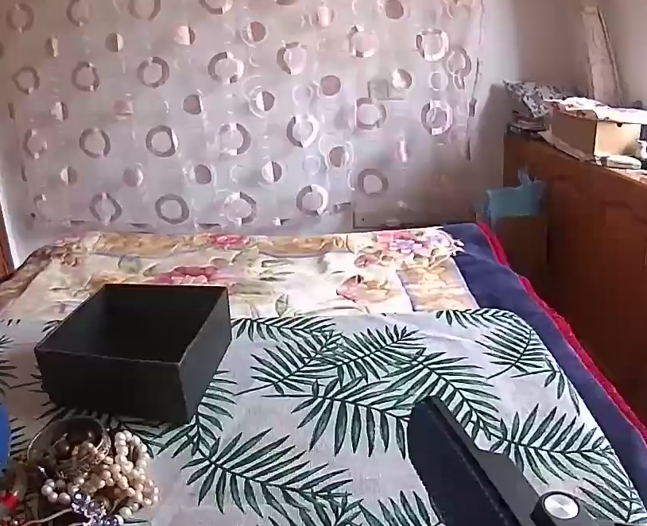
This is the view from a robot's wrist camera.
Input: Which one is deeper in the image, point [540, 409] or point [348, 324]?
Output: Point [348, 324].
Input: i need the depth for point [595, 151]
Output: 1.509 meters.
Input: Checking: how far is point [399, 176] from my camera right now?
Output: 2.210 meters.
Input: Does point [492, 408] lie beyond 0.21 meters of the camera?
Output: Yes.
